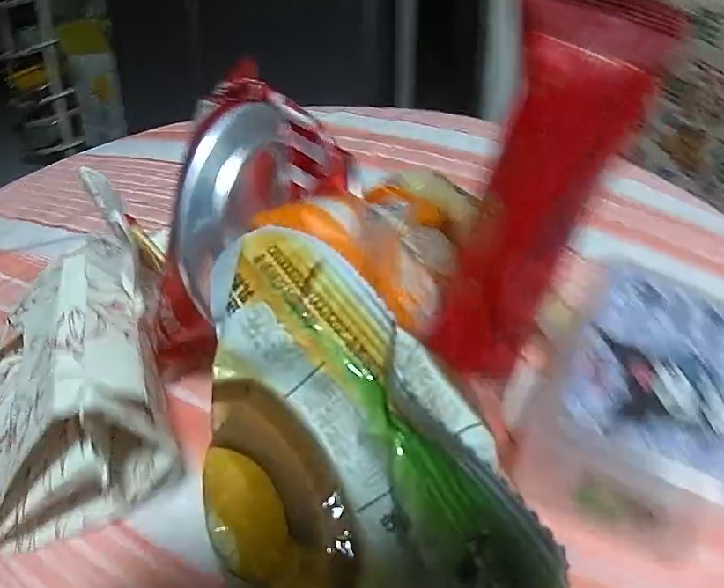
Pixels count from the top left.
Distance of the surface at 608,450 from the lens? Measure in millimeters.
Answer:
Close to 109 mm.
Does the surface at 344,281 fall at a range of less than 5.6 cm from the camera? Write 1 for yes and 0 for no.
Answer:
0
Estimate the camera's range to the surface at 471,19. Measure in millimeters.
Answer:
The depth is 520 mm.
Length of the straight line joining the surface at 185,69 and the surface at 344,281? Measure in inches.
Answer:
I get 33 in.
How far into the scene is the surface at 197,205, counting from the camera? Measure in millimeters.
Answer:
The depth is 125 mm.
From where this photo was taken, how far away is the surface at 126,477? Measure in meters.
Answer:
0.12 m, roughly.
